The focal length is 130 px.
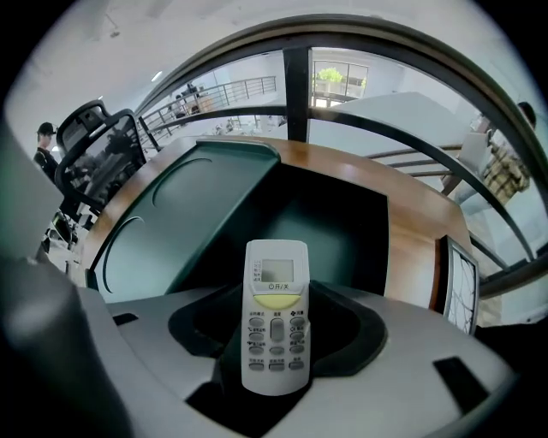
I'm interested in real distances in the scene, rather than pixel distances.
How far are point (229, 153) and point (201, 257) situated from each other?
0.117 m

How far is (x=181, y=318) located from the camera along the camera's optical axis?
0.040 meters

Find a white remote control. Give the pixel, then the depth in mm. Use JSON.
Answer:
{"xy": [276, 291], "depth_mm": 87}

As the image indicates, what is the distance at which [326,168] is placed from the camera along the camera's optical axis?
20.9 centimetres

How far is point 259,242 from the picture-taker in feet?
0.328

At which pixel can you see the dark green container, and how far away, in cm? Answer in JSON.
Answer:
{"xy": [336, 214], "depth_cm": 14.7}

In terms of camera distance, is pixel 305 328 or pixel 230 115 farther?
pixel 230 115

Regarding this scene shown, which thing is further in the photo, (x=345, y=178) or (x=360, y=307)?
(x=345, y=178)

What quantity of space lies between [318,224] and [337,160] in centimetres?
15.6

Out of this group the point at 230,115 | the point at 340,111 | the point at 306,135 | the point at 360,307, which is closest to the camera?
the point at 360,307

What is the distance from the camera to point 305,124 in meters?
0.295

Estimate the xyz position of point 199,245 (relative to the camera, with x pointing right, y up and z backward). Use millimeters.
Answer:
(-50, -17, -78)

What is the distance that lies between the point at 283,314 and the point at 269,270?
0.033 meters

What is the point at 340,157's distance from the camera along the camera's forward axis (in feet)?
0.741

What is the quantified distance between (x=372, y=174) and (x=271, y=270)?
0.762 feet

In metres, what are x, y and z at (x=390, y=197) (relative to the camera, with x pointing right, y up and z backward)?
(0.183, 0.035, -0.165)

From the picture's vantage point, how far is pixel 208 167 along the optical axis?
12.8 centimetres

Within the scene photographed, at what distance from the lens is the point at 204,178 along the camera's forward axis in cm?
11.8

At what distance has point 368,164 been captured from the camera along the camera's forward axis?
210mm
